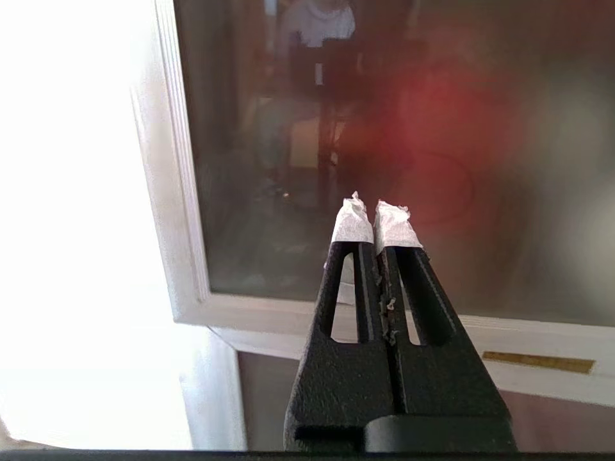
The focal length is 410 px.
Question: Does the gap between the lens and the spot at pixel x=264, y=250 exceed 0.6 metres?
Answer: no

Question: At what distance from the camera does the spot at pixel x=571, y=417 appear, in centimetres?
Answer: 35.3 centimetres

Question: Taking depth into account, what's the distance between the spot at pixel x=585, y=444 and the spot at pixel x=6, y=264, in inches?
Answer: 34.4 inches

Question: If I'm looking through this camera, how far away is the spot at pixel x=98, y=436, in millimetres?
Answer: 970 millimetres

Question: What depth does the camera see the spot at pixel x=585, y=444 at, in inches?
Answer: 14.7 inches

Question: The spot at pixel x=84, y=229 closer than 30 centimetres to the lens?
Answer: no

